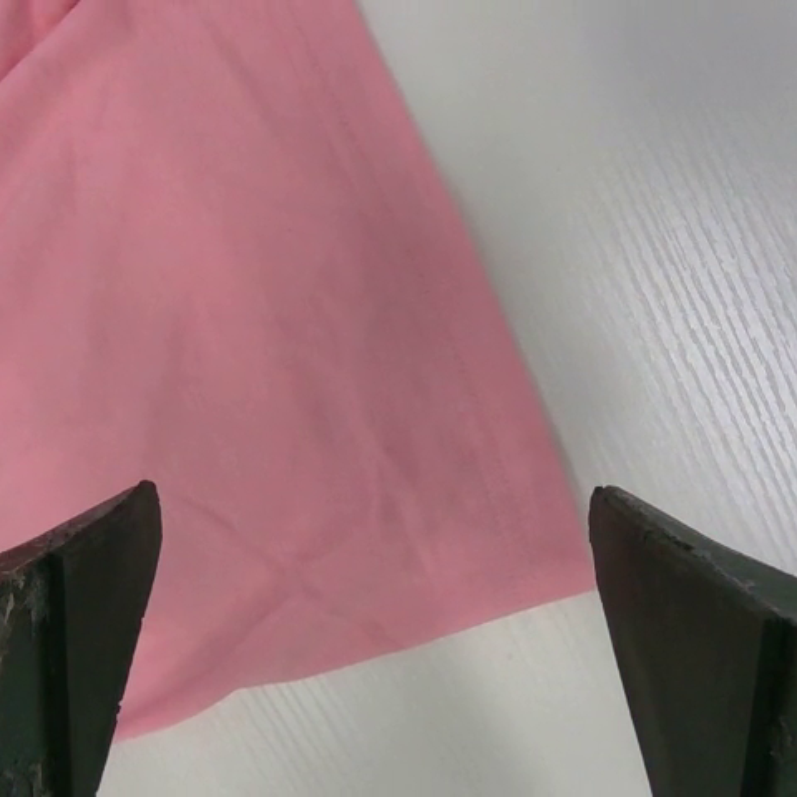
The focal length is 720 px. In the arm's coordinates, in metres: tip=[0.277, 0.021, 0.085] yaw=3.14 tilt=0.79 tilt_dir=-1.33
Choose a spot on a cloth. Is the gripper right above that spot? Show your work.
Cloth: at (82, 253)
Going straight down, the gripper lands at: (433, 445)
Offset right in the image ~ -0.115 m
Offset up in the image ~ 0.059 m
Image right, in the arm's axes = (cos(yaw), sin(yaw)) = (cos(3.14), sin(3.14)) = (-1.000, 0.002)
Image up, in the arm's axes = (-sin(yaw), cos(yaw)) = (-0.002, -1.000)
Move = offset right * image right + offset up * image up = -0.115 * (-1.000, 0.002) + 0.059 * (-0.002, -1.000) = (0.115, -0.059) m
New position = tip + move = (0.277, 0.021) + (0.115, -0.059) = (0.392, -0.038) m
Distance to move = sqrt(0.115**2 + (-0.059)**2) = 0.129 m
Lined up (within 0.02 m)? 0.129 >= 0.02, so no
